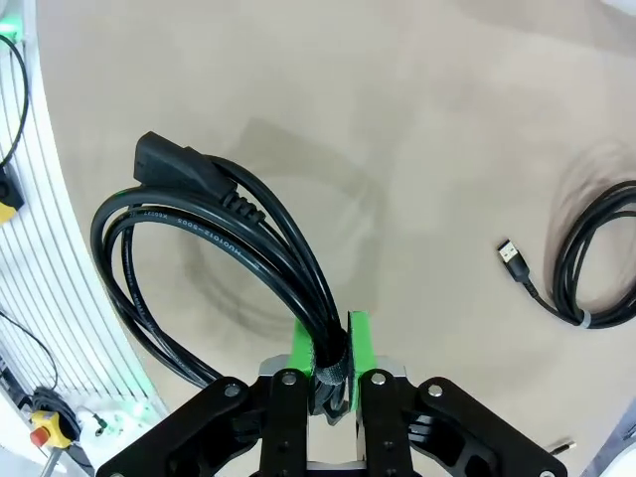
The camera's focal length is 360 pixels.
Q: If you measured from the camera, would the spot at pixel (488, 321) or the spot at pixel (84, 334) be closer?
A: the spot at pixel (488, 321)
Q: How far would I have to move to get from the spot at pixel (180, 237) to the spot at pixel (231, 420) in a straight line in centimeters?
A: about 17.3cm
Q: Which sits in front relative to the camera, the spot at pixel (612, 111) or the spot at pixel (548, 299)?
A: the spot at pixel (612, 111)
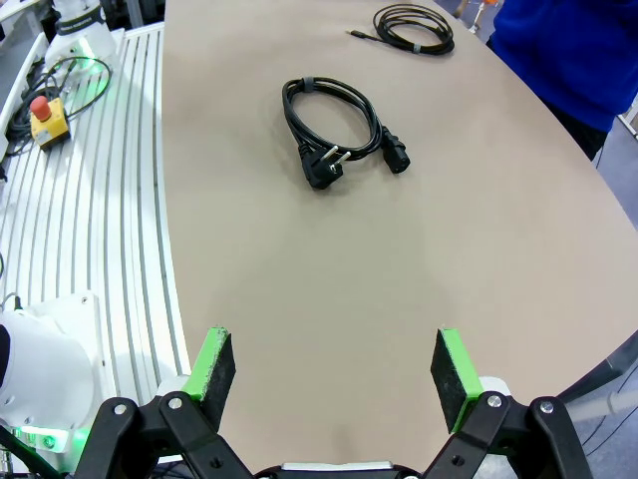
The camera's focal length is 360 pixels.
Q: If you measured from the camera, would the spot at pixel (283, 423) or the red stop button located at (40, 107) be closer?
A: the spot at pixel (283, 423)
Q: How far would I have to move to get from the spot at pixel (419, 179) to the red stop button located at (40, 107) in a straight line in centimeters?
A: about 68.0cm
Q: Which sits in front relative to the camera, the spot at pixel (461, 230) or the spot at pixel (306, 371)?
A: the spot at pixel (306, 371)
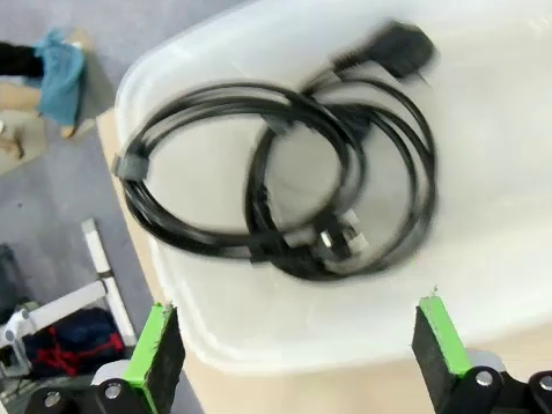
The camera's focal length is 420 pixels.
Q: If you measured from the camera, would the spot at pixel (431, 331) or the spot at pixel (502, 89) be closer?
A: the spot at pixel (431, 331)
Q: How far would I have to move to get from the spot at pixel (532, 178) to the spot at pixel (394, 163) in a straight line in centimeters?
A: about 10.9cm
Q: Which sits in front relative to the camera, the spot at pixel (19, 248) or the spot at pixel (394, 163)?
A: the spot at pixel (394, 163)
